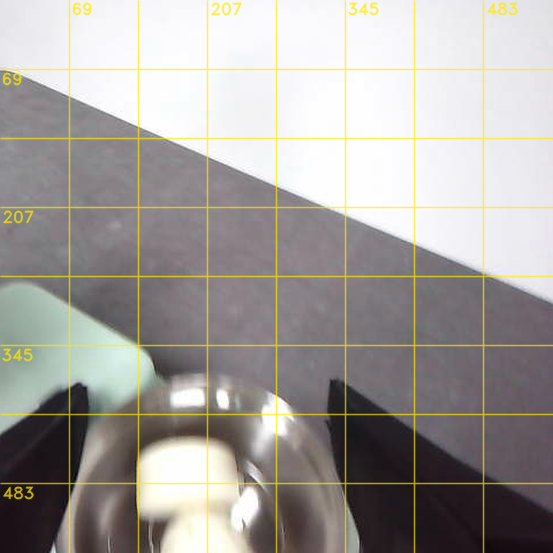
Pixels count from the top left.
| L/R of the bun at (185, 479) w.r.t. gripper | left |
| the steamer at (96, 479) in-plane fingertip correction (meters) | 0.06 left and 0.15 down |
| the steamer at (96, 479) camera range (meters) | 0.30 |
